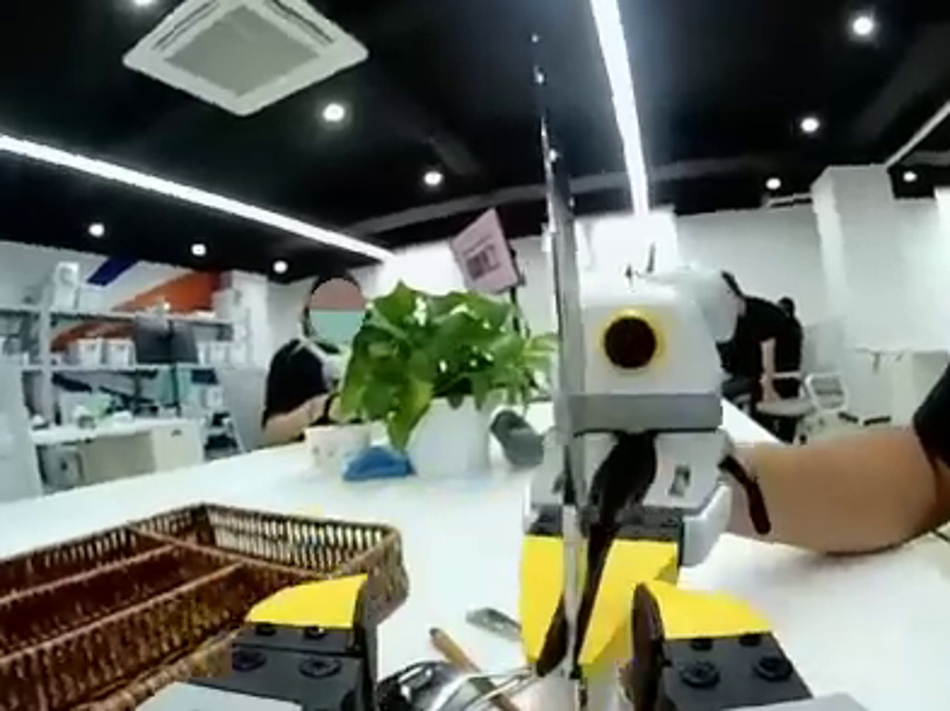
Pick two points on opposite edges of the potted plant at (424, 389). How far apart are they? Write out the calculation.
Physical size ~ 25.3 cm
Edges: (389, 438), (489, 299)
Size in pixels = sqrt((489 - 389)**2 + (438 - 299)**2) = 171 px
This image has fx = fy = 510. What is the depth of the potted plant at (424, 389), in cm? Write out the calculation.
Distance = focal length * physical size / size in pixels = 510 * 25.3 / 171 = 75.5 cm
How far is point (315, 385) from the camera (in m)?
1.52
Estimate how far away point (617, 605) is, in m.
0.12
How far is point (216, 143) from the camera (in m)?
3.18
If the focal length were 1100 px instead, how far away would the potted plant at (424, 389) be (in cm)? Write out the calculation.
Distance = focal length * physical size / size in pixels = 1100 * 25.3 / 171 = 162.7 cm
